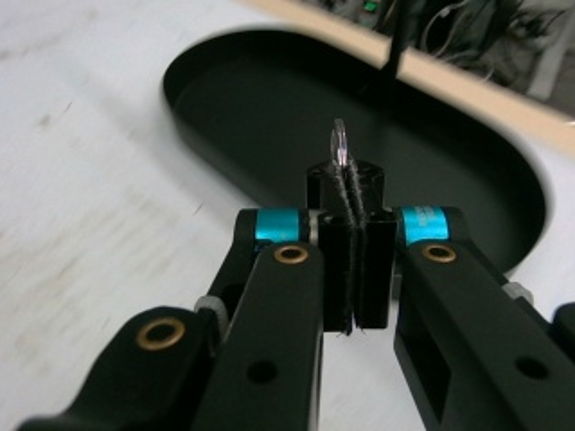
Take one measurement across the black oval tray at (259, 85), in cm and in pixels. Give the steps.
Actual size ≈ 29.3 cm
Edges: (172, 63), (532, 243)
Size in pixels = √((532 − 172)² + (243 − 63)²) = 402 px
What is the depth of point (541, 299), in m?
0.23
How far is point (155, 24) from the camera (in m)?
0.41
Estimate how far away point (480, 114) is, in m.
0.35
